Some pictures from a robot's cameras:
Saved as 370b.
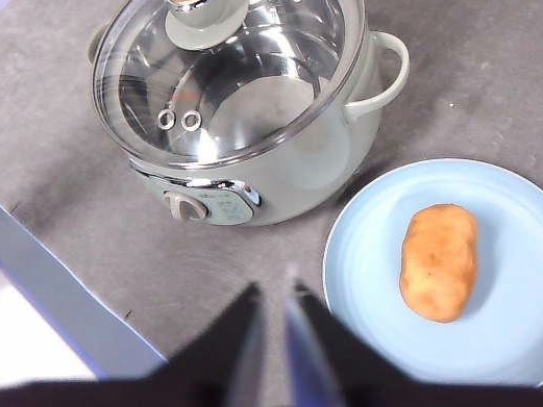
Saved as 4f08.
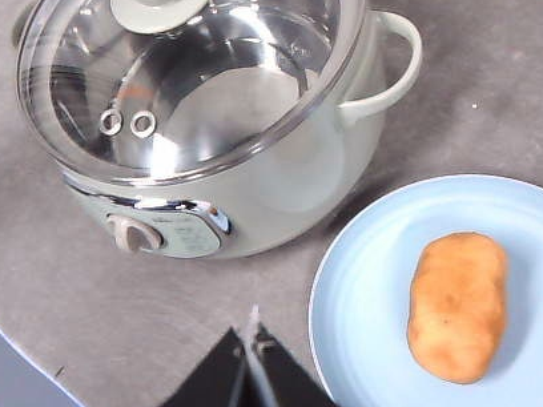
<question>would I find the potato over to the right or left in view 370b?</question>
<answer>Right</answer>
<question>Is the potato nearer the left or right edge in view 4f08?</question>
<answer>Right</answer>
